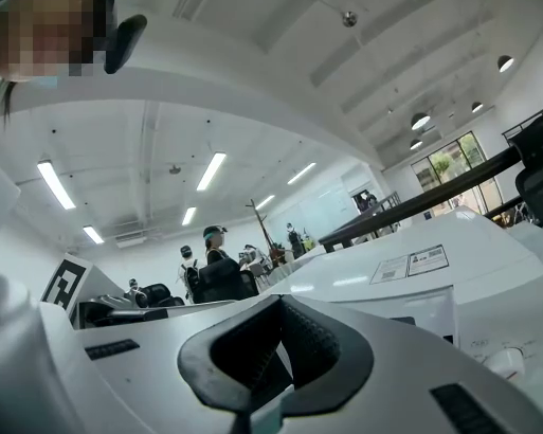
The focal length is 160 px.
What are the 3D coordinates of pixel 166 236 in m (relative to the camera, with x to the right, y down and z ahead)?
(-3.317, 0.619, 4.637)

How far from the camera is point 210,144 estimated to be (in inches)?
122.17

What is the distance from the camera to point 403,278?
0.134 meters

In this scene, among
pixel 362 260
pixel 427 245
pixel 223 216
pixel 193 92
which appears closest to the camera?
pixel 427 245

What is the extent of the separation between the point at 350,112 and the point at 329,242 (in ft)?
11.881

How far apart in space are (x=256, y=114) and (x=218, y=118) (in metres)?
1.881

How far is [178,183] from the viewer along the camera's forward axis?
367.9 centimetres

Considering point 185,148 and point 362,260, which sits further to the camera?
point 185,148

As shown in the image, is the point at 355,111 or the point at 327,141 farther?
the point at 355,111

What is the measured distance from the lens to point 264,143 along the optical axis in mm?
3626

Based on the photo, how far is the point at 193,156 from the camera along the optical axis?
3.205 metres

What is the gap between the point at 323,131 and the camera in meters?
1.803

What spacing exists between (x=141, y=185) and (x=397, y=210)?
14.399 ft

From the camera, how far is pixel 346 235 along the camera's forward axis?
88.5 cm

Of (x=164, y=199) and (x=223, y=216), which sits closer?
(x=164, y=199)

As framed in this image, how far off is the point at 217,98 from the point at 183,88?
248 mm

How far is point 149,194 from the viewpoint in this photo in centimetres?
350.0

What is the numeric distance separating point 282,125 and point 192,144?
7.554 ft

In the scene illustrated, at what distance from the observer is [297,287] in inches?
11.94

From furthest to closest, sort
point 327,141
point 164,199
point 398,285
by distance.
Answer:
point 164,199, point 327,141, point 398,285

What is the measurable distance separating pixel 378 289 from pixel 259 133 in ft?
12.204

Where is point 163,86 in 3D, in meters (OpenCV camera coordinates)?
(-0.649, -0.754, 0.690)

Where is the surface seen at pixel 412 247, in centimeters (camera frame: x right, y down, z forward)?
(22.0, 4.9, 19.6)
